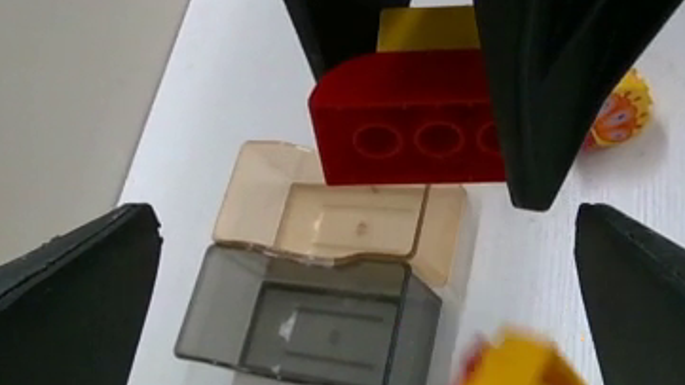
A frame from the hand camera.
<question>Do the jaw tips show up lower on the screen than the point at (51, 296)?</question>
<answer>No.</answer>
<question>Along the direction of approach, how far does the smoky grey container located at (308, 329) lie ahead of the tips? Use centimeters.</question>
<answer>15 cm.</answer>
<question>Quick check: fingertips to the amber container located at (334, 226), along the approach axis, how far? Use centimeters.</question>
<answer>22 cm.</answer>
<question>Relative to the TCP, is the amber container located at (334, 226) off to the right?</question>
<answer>No.</answer>
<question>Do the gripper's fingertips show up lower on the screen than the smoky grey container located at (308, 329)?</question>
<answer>No.</answer>
